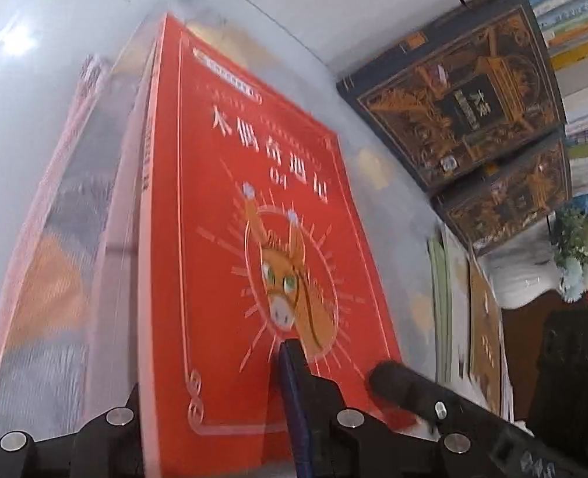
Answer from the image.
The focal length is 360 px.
Out of the spot at pixel <17, 183> and the spot at pixel <506, 279>, the one further from the camera is the spot at pixel <506, 279>.
Out of the spot at pixel <313, 170> and the spot at pixel <36, 369>, the one further from the camera is the spot at pixel <313, 170>.
Out of the spot at pixel <381, 50> and the spot at pixel <238, 221>, the one further from the camera is the spot at pixel <381, 50>.
The distance between the lens and the spot at pixel <181, 21> is 21 centimetres.
Going straight from the spot at pixel <313, 170> to the spot at pixel <506, 279> covers 64 centimetres.
The distance of the spot at pixel <238, 221> from the spot at pixel <17, 183> is about 9 centimetres.
The spot at pixel <36, 369> and the spot at pixel <381, 50> are 39 centimetres apart.
